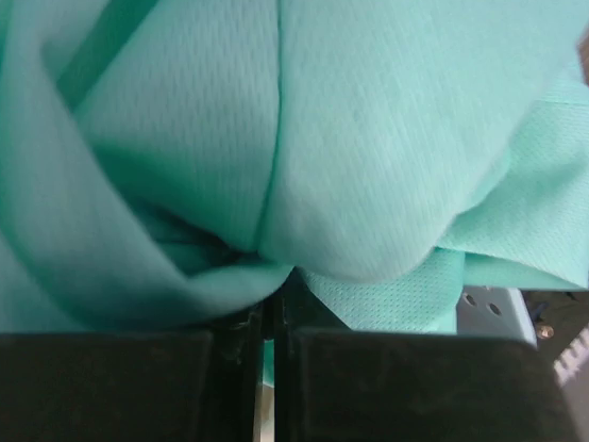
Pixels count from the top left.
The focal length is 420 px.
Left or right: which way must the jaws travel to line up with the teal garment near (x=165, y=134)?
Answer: Easy: left.
